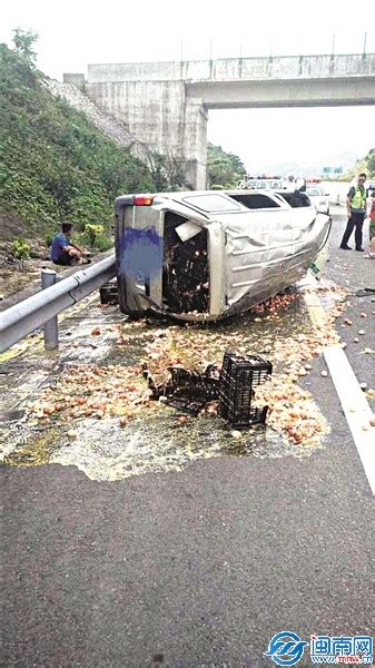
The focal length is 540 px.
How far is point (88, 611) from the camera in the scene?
229 cm

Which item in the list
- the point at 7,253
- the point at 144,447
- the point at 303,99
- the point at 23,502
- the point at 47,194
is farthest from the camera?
the point at 303,99

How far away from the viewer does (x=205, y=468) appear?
135 inches

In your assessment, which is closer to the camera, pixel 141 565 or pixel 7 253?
pixel 141 565

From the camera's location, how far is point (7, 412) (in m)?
4.25

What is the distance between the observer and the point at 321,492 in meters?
3.17

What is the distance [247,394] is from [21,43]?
28374 millimetres

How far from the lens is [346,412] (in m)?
4.25

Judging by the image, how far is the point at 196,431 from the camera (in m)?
3.94

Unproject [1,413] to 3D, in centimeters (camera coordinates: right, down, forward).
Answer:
(-145, 62, 424)

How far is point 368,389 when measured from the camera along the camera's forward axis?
4.75m

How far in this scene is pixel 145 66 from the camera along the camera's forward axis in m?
35.1

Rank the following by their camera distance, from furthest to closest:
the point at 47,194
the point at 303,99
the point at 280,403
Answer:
the point at 303,99, the point at 47,194, the point at 280,403

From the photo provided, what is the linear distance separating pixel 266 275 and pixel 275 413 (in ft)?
10.8

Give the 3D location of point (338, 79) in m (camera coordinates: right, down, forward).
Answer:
(8.84, -14.86, 31.81)

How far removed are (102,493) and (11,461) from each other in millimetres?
741

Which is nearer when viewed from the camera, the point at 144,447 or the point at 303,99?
the point at 144,447

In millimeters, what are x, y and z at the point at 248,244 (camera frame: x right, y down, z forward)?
(756, -1106, 6723)

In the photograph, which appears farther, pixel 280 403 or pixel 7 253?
pixel 7 253

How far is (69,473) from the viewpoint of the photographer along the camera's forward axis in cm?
337

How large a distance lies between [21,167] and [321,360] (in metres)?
14.0

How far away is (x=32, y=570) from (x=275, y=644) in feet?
3.75

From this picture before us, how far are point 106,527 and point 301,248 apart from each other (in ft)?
20.4
